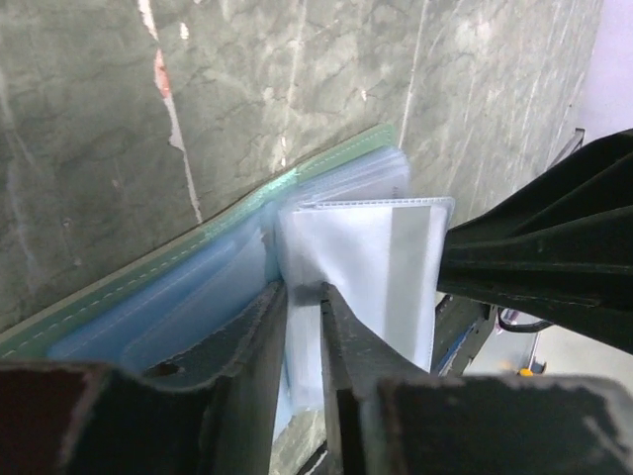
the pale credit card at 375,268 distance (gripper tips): 3 cm
